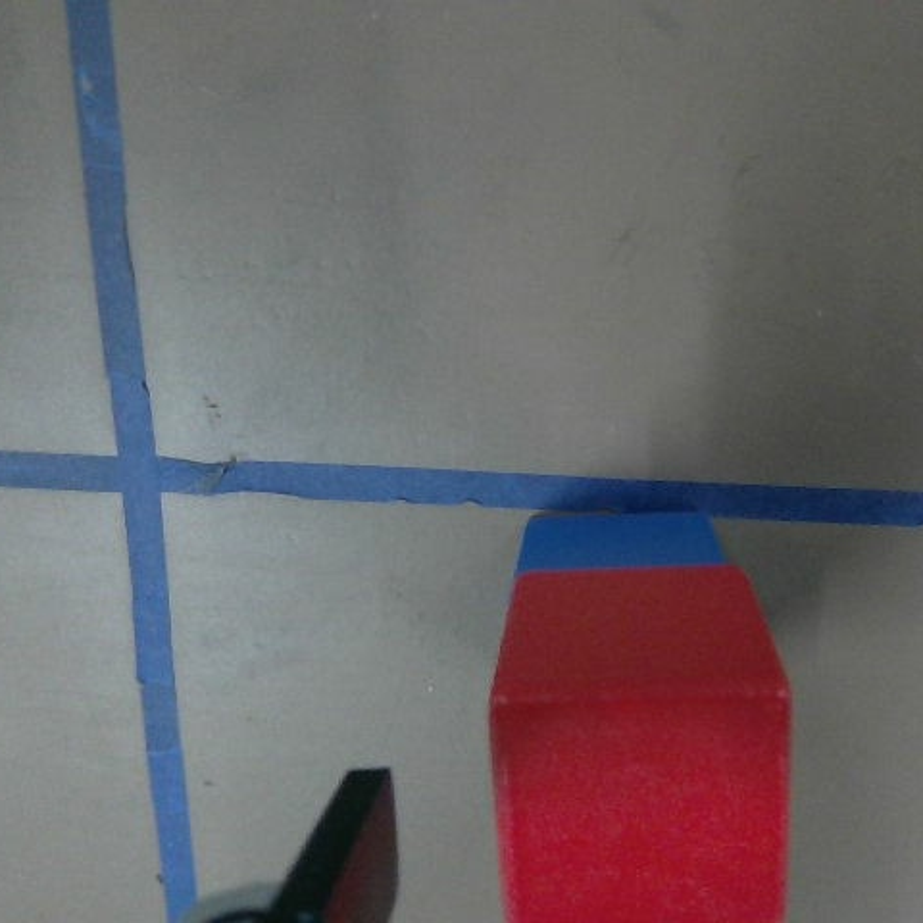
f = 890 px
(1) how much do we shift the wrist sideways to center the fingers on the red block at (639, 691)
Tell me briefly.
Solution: Around 0.4 centimetres left.
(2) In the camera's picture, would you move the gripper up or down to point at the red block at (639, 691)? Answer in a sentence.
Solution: Nudge it up.
